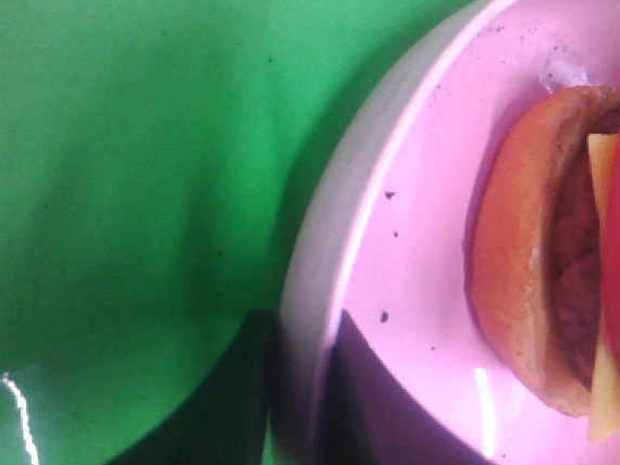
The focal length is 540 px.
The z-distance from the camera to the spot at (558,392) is 161 millimetres.
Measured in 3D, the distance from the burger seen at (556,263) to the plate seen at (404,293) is 44 millimetres.
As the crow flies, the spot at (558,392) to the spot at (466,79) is 92 millimetres.
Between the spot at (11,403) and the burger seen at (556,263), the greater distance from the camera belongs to the burger seen at (556,263).
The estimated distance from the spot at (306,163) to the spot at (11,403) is 82 millimetres.
